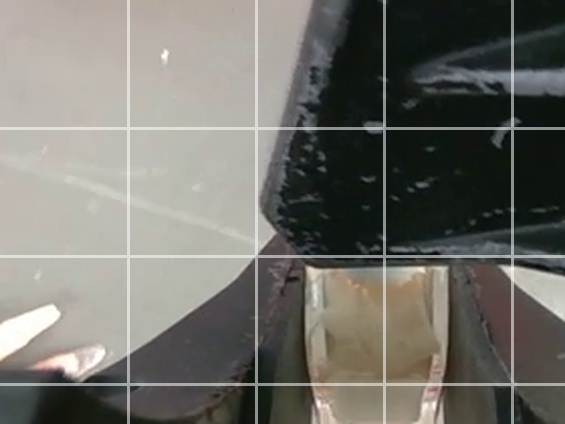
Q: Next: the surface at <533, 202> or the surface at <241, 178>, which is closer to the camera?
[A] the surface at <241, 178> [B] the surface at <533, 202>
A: [B]
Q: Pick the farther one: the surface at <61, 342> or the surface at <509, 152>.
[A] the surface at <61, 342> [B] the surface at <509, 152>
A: [A]
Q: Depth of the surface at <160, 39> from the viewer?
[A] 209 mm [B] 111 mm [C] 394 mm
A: [C]
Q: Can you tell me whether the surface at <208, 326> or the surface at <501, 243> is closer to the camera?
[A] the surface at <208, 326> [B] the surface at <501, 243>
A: [B]
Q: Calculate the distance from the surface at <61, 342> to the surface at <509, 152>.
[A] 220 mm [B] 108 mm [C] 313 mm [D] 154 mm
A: [C]
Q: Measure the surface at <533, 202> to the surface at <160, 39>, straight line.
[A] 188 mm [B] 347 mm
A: [B]
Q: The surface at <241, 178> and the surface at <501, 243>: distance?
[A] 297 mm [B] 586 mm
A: [A]
